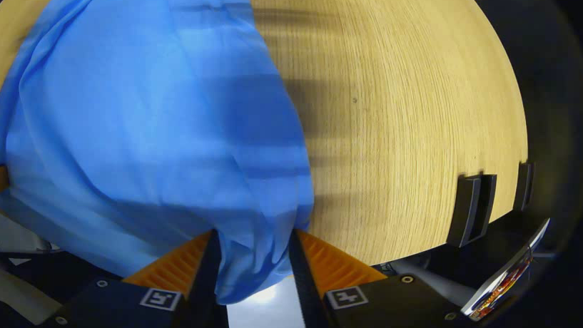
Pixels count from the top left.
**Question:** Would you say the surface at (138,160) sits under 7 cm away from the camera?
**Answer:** no

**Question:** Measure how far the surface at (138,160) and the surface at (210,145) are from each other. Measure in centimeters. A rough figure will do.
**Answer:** 5 cm

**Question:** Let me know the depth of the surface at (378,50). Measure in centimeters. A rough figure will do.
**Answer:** 15 cm

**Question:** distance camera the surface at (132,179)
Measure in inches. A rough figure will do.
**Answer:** 5 in

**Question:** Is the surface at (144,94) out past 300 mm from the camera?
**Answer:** no

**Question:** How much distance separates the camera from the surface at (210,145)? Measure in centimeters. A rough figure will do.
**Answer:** 13 cm

